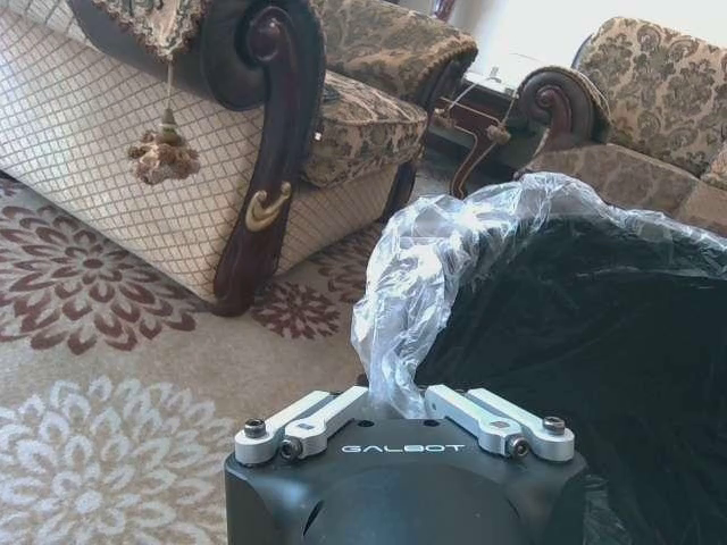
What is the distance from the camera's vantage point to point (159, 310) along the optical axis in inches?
36.34

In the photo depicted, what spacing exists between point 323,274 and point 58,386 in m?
0.66

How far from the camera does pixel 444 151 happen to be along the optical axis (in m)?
2.78

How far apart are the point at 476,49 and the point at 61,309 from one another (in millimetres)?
1336

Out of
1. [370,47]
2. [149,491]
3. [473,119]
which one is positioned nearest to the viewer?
[149,491]

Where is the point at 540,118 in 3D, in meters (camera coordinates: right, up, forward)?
(0.692, 0.632, 1.751)

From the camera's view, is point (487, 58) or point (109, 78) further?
point (487, 58)

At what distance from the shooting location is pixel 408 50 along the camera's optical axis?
4.296 ft

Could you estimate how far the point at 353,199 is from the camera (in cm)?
125.7

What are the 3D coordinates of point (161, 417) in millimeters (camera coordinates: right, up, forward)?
(-329, -225, 725)

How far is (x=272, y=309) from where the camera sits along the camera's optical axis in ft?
3.40

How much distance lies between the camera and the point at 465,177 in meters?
2.05

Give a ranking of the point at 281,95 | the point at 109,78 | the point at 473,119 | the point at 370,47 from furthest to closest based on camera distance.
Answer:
the point at 473,119 → the point at 370,47 → the point at 109,78 → the point at 281,95

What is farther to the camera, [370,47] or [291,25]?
[370,47]

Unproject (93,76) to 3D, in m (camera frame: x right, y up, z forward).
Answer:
(-0.529, 0.397, 0.869)

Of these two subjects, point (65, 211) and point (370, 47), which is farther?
point (370, 47)

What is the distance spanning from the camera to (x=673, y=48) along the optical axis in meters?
1.96

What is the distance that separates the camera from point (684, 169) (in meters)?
2.02

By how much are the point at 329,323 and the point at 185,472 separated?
0.48 meters

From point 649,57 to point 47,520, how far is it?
2575 millimetres

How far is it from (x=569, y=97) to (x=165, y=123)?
156.6cm

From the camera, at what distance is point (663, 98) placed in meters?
2.00

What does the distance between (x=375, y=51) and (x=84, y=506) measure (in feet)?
4.28
